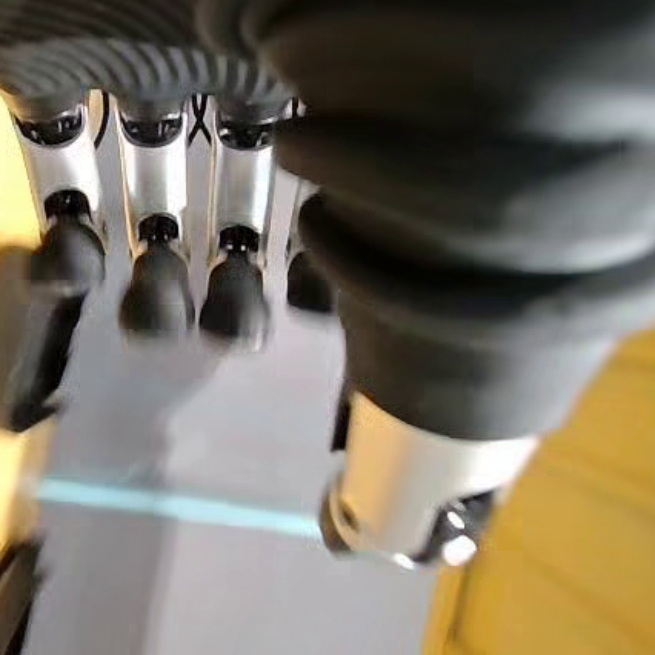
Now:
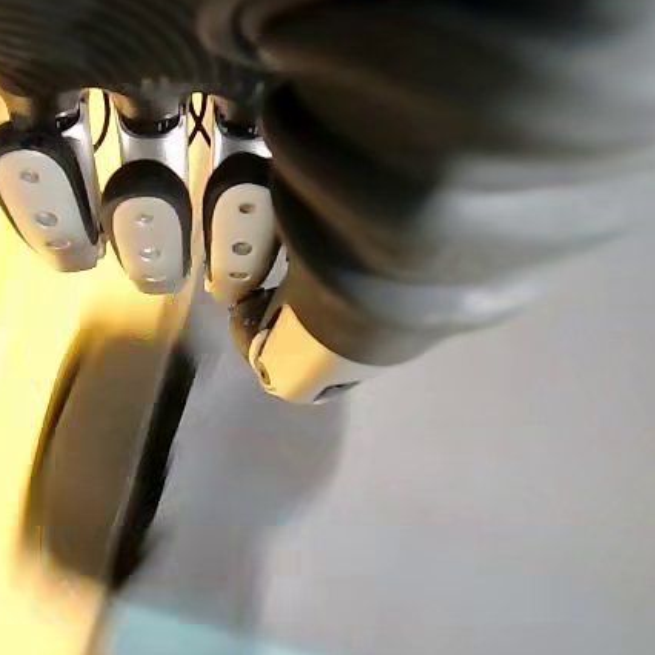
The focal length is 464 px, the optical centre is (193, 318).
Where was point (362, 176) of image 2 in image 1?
on the gripper
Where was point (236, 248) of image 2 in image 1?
moved
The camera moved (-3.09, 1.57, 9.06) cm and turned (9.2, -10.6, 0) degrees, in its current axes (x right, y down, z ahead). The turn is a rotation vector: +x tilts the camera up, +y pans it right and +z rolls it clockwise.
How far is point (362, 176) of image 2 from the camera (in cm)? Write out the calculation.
Match in image 1: it moves with the camera, so can't triangulate
Depth by eye ≈ 5.0 cm
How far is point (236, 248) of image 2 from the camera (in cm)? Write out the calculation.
Match in image 1: it moved, so can't triangulate
Depth by eye ≈ 10.4 cm
